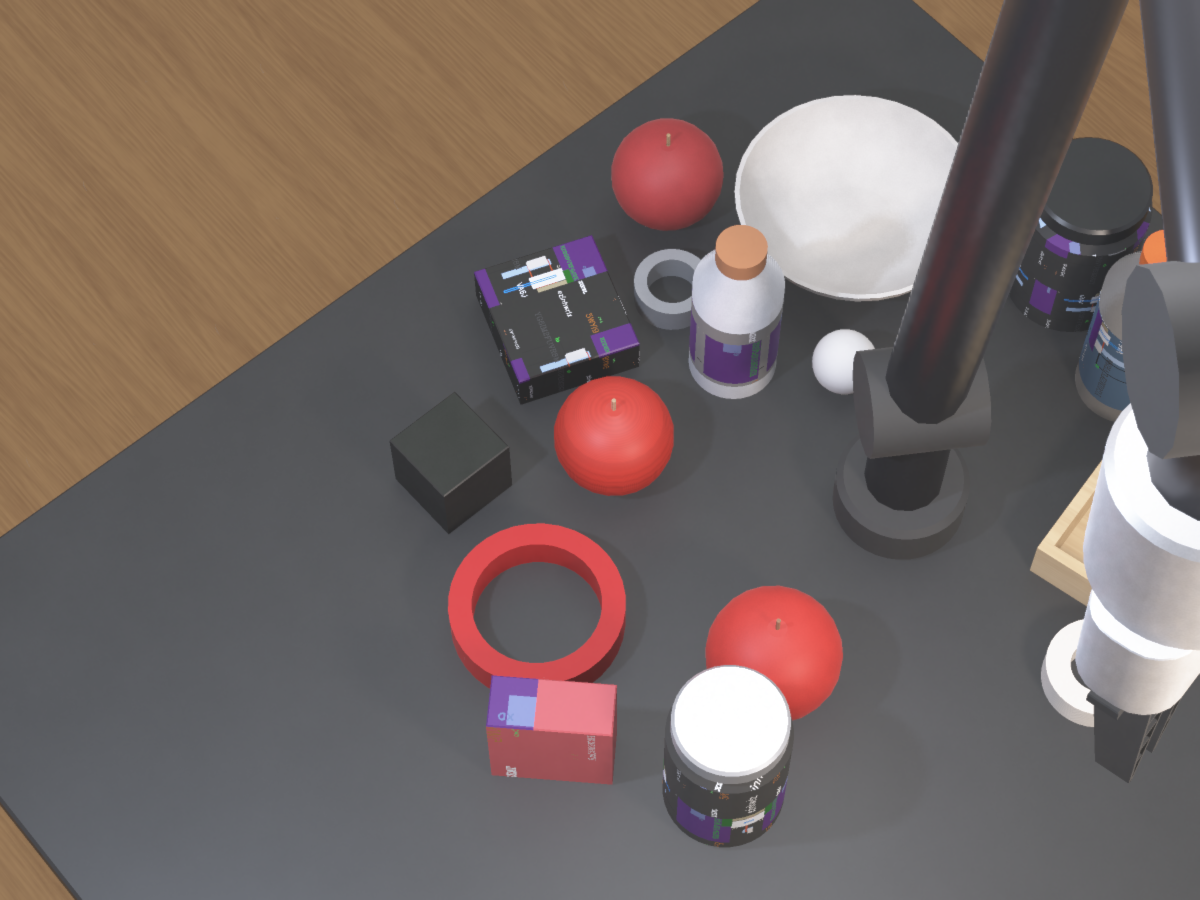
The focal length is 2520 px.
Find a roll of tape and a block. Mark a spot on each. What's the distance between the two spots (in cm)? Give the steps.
Roll of tape: pixel (530, 550), depth ≈ 148.6 cm
Block: pixel (451, 462), depth ≈ 147.5 cm
Gap in the image plane ≈ 6.9 cm
Depth gap = 148.6 - 147.5 = 1.1 cm
Total distance = sqrt(gap in the image plane^2 + depth gap^2) = sqrt(6.9^2 + 1.1^2) = 7.0 cm
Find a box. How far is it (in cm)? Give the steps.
Location: (552, 729)
Edges: (486, 724), (616, 734)
Apparent size = sqrt((616 - 486)^2 + (734 - 724)^2) = 130 px
Actual size ≈ 7.1 cm
Depth = focal length * actual size / apparent size = 2520 * 7.1 / 130 = 137.6 cm
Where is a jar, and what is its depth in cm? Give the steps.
Location: (727, 756)
Edges: (664, 752), (790, 759)
Apparent size = sqrt((790 - 664)^2 + (759 - 752)^2) = 126 px
Actual size ≈ 6.7 cm
Depth = focal length * actual size / apparent size = 2520 * 6.7 / 126 = 134.0 cm
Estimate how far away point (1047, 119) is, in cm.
104.6
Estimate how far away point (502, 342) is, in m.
1.540
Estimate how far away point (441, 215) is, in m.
2.425
